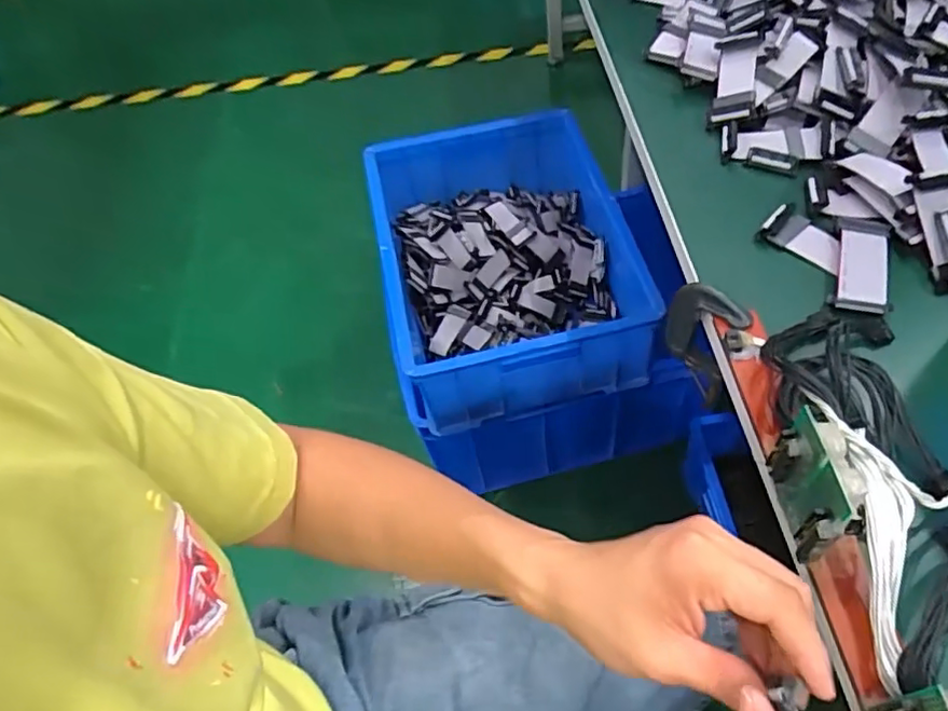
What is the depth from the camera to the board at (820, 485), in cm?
35.2
